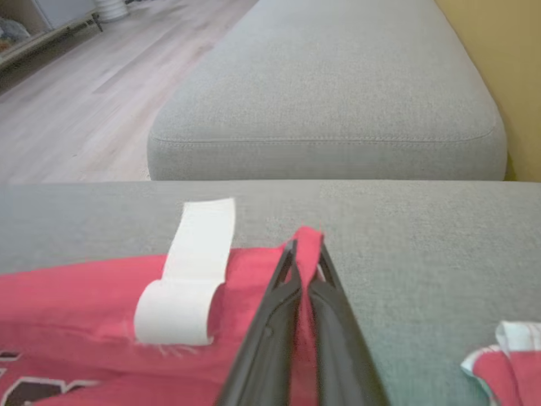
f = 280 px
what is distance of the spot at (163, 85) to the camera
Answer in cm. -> 147.4 centimeters
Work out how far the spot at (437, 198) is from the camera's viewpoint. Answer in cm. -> 23.1 centimeters
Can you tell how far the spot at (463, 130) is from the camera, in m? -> 0.333 meters
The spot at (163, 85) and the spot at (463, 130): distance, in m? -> 1.457 meters
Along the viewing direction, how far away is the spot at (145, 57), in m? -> 1.829 meters
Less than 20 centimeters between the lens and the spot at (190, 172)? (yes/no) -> no
